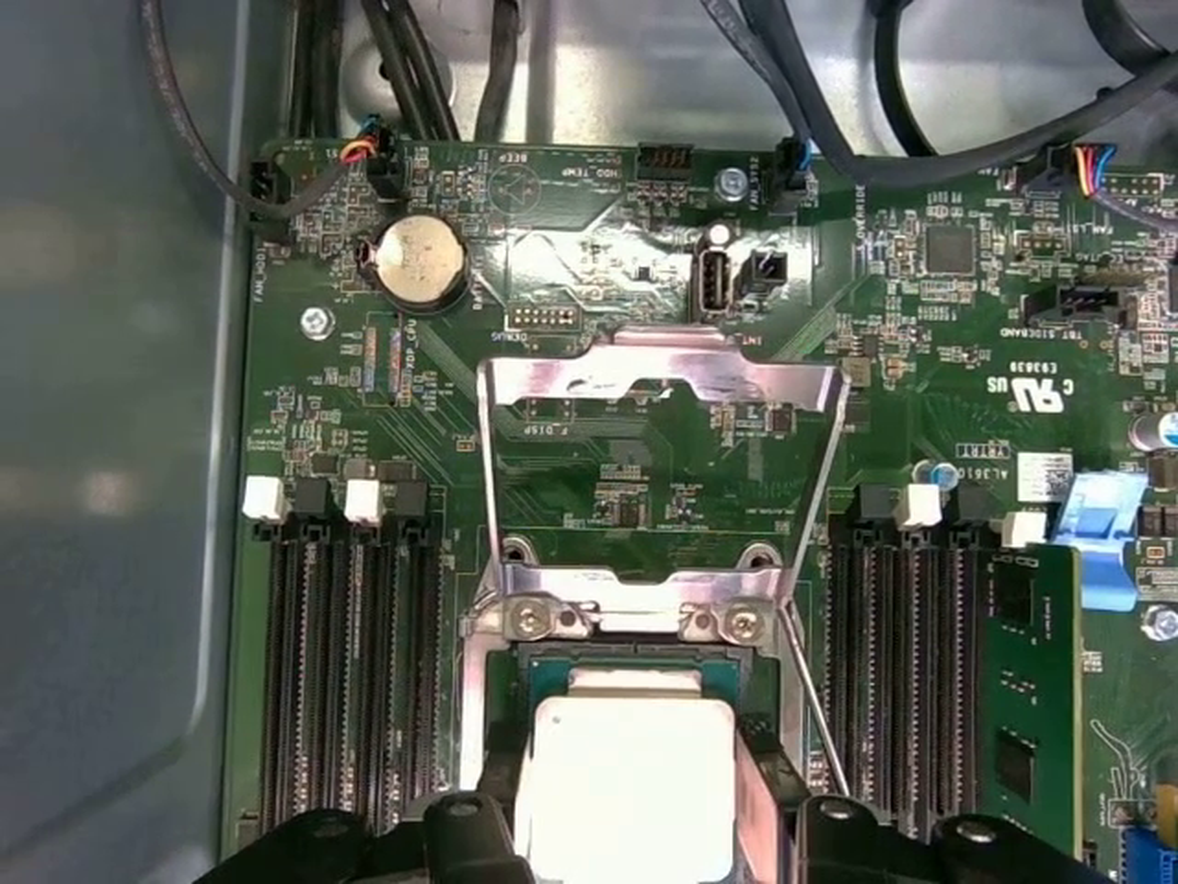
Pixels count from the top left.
**Which direction of camera yaw, left or right, would take the chip located at column 947, row 240 farther from the middle of the image? Answer in JSON.**
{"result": "left"}

**Sliding the chip located at column 947, row 240 straight sideways out of the frame, which way is the longer trip, right or left? Answer in JSON.**
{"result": "left"}

